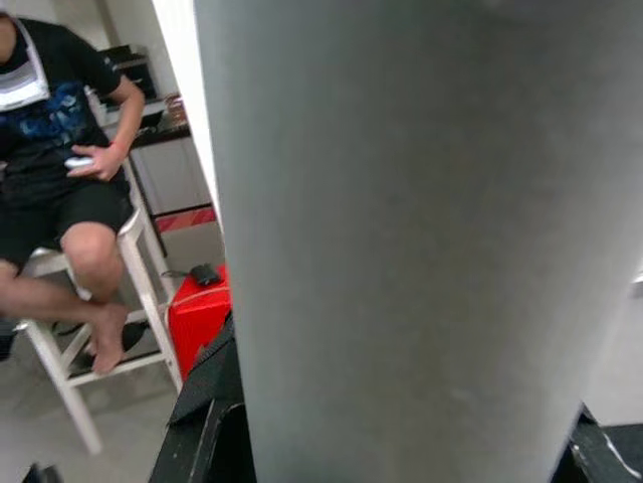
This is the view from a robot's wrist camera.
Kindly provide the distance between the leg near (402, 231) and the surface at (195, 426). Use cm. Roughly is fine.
Approximately 5 cm.

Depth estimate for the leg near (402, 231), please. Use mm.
It's roughly 44 mm from the lens.

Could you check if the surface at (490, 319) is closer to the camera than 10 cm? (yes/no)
yes

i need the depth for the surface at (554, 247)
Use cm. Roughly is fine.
The camera is 4 cm from the surface at (554, 247).

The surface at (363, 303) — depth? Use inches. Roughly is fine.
Roughly 2 in from the viewpoint.

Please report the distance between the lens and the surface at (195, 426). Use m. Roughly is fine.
Roughly 0.06 m from the viewpoint.

